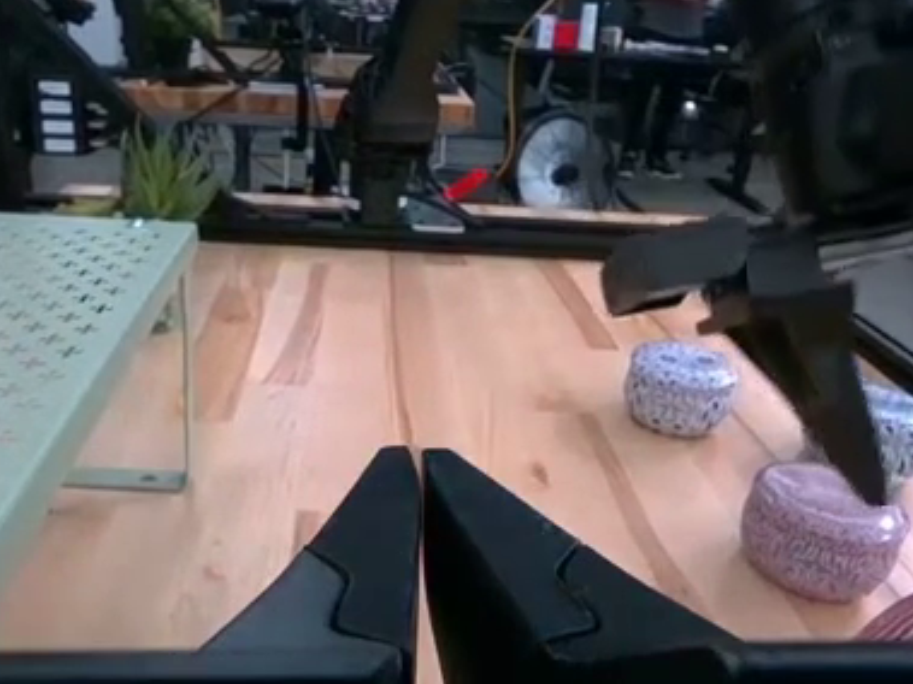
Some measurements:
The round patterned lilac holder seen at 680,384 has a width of 6.0 centimeters.
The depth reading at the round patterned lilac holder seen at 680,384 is 45.1 centimeters.
